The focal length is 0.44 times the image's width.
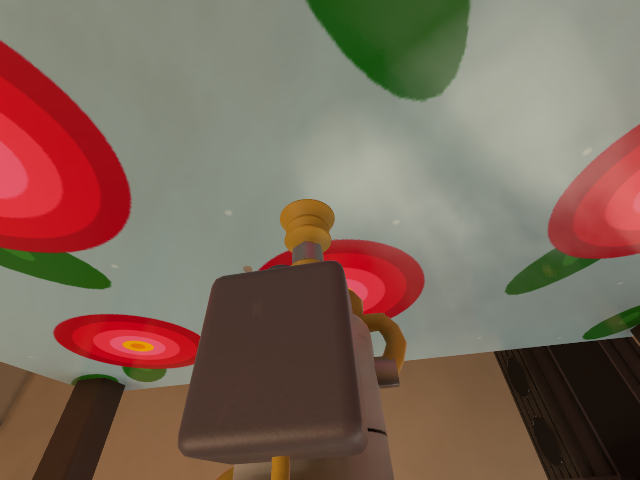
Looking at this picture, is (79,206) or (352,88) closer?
(352,88)

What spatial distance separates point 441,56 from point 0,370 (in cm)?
217.6

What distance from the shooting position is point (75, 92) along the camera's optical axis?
14.7 centimetres

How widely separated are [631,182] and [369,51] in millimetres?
214

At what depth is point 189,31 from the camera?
0.130 metres

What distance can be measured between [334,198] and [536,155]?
13.1 cm

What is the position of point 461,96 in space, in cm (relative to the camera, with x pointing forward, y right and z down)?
(15.8, 7.5, -7.6)

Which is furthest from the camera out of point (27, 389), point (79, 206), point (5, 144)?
point (27, 389)

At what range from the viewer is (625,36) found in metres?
0.140

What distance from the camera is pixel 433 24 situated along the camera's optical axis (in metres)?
0.133

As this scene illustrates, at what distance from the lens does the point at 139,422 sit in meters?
1.293

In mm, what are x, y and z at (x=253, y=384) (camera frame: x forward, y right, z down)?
(52, -12, 26)

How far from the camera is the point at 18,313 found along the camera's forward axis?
30.7cm

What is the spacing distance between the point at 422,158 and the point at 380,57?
6.7cm

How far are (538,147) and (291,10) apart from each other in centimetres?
16.4

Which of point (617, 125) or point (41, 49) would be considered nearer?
point (41, 49)

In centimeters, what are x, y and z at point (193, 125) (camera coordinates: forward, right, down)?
(16.3, -7.0, -6.3)

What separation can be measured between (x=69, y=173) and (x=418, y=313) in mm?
343

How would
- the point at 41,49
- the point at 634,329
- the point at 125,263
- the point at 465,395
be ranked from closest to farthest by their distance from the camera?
the point at 41,49, the point at 125,263, the point at 634,329, the point at 465,395

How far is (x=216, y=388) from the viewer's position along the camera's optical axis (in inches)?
2.09

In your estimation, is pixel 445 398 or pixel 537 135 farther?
pixel 445 398

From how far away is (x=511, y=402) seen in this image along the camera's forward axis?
109.8cm

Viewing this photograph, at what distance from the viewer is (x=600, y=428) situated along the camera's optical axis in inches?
27.90
